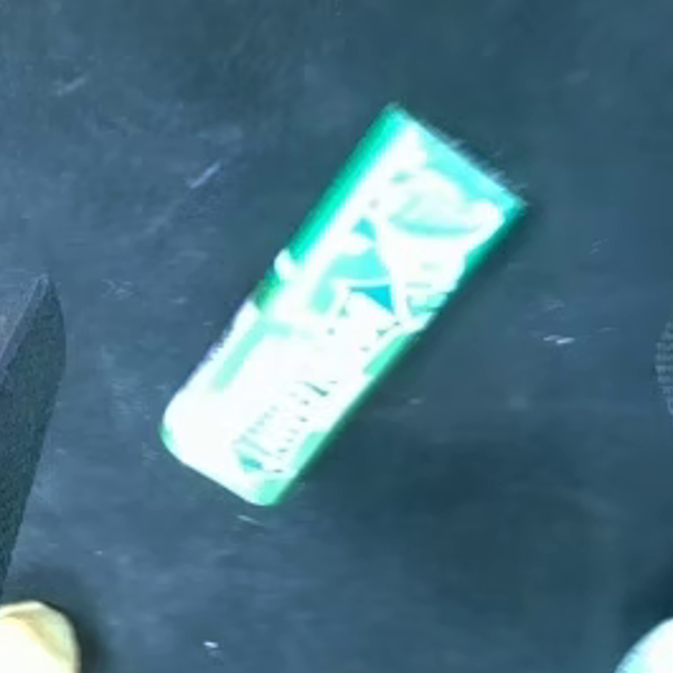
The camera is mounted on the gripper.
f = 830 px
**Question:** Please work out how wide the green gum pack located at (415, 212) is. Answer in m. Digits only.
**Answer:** 0.028

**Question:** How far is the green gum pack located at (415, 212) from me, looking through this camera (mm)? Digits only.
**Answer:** 144

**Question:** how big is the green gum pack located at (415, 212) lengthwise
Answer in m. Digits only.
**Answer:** 0.078

